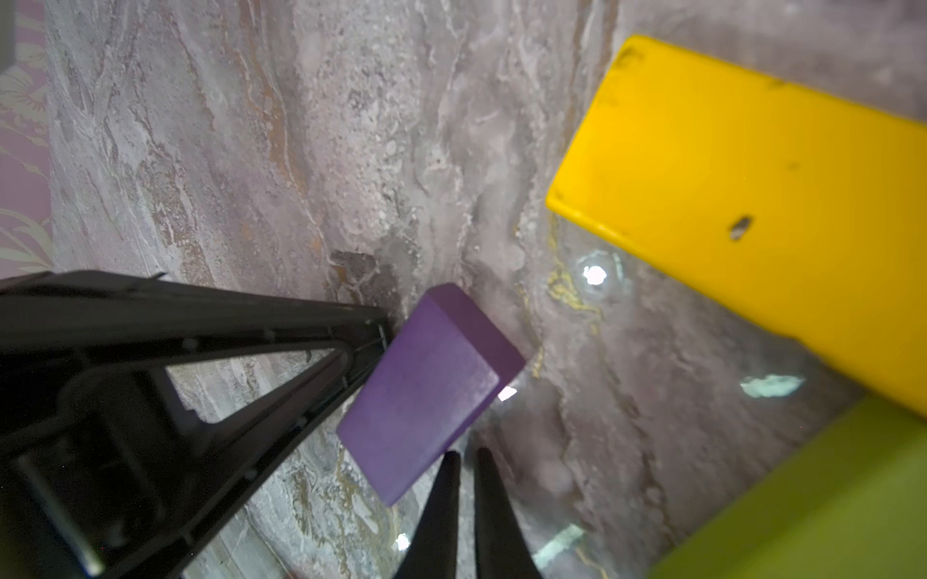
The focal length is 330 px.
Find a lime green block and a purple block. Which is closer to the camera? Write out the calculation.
Lime green block: pixel (832, 517), depth ≈ 5.0 cm
Purple block: pixel (449, 363), depth ≈ 8.0 cm
Depths: 5.0 < 8.0
Closer: lime green block
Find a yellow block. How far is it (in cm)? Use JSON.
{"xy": [709, 147], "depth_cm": 5.1}
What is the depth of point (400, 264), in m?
0.10
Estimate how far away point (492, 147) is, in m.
0.08
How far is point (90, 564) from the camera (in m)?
0.06
